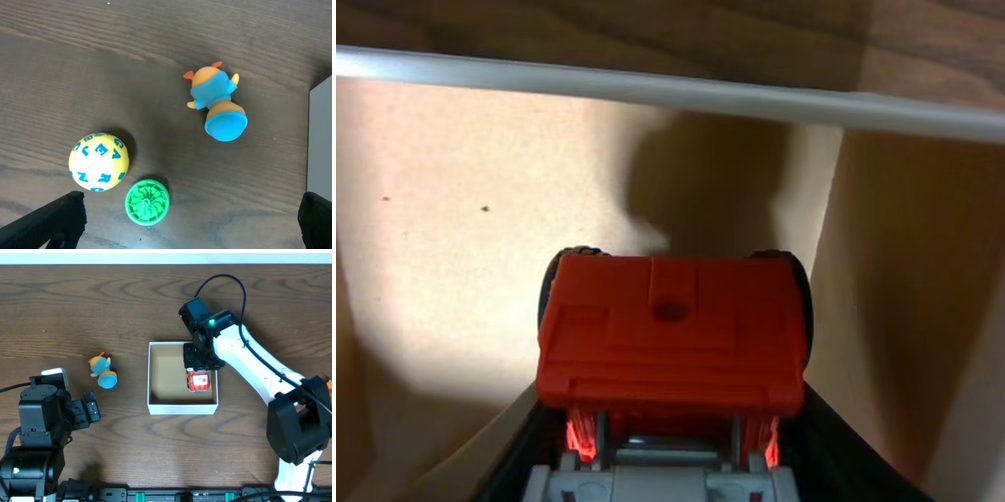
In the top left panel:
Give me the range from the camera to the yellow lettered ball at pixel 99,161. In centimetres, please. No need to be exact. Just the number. 23
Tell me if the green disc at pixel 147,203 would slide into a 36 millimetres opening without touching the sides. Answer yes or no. No.
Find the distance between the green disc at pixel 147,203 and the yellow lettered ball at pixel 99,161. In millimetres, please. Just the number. 73
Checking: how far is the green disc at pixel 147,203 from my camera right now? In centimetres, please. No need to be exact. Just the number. 26
